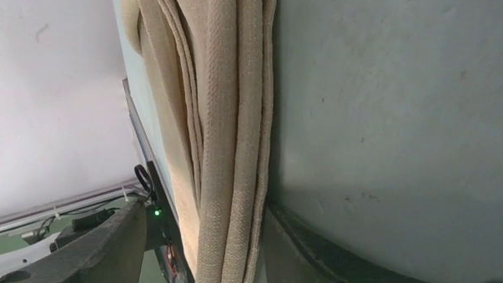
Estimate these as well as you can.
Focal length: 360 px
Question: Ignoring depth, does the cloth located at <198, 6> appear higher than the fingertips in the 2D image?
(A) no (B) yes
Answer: (B)

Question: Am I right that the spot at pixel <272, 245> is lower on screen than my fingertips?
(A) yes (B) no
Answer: (A)

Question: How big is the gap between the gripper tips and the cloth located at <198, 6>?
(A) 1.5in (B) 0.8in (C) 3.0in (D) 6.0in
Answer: (C)

